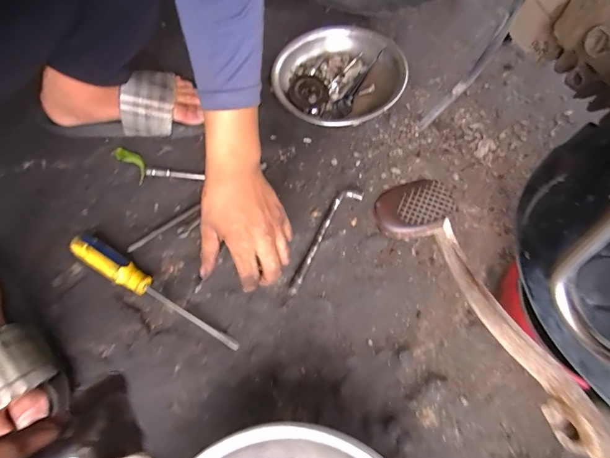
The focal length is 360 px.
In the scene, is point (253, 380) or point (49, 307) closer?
point (253, 380)

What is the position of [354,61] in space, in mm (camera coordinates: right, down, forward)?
(84, -283, 605)

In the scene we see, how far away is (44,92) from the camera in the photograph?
0.51m

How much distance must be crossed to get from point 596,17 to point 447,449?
0.40 m

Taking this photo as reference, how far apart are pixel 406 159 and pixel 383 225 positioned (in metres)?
0.37

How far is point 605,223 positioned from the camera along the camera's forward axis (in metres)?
0.11

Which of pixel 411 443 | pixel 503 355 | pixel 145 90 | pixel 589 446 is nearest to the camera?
pixel 589 446

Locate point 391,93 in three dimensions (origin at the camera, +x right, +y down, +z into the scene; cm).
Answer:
(13.5, -21.2, 56.1)

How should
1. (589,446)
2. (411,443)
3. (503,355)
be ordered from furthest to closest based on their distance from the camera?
(503,355), (411,443), (589,446)

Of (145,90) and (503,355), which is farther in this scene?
(145,90)

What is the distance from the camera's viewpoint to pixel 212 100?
336 millimetres

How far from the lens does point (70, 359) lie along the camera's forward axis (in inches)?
16.81

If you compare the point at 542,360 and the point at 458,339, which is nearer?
the point at 542,360

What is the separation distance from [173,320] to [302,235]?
0.651 feet

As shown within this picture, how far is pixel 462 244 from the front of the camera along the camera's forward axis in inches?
19.11

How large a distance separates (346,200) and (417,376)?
245 millimetres

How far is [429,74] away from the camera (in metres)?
0.62

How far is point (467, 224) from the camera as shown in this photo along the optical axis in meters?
0.49

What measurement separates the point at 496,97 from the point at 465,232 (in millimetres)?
255

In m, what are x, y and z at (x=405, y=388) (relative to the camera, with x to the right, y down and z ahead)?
(0.115, 0.182, 0.411)

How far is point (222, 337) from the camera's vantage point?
434 millimetres

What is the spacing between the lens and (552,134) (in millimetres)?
540

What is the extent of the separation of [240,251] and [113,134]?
1.171 feet
